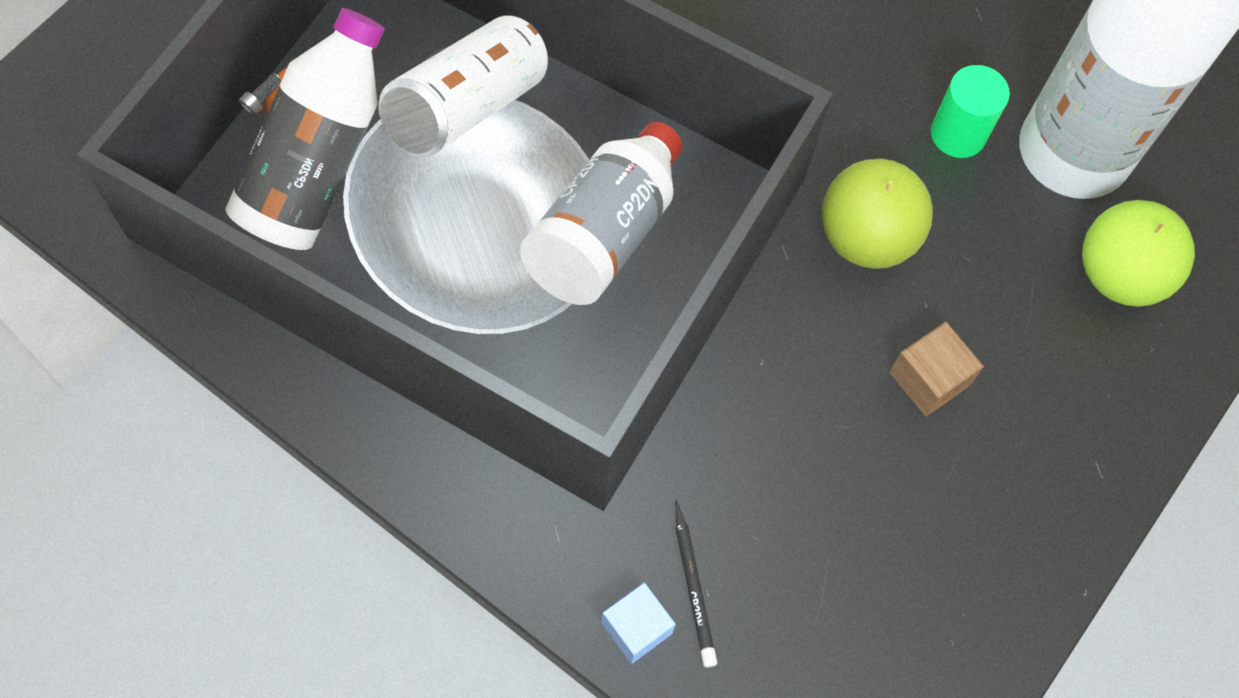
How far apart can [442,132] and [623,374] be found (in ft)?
0.722

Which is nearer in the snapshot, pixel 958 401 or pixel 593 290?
pixel 593 290

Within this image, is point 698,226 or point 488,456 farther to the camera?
point 698,226

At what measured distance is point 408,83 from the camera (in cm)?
91.8

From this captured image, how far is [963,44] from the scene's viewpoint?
1149mm

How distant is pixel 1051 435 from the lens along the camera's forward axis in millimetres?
1028

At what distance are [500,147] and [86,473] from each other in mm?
958

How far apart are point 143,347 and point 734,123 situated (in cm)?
103.2

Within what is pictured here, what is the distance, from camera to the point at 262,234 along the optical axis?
95.6 centimetres

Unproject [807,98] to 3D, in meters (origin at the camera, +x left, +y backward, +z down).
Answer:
(-0.128, -0.991, -0.170)

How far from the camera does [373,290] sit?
1046 mm

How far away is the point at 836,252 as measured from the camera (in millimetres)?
1076

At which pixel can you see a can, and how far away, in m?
(462, 86), 0.935 m

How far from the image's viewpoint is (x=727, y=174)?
43.05 inches

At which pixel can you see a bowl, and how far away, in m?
[461,219], 1.021 m

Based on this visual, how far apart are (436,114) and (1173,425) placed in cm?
55.9

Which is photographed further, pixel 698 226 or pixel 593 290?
pixel 698 226

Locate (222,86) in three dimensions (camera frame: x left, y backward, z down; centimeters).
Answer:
(28.6, -105.3, -18.9)

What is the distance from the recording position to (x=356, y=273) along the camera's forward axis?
105.1cm
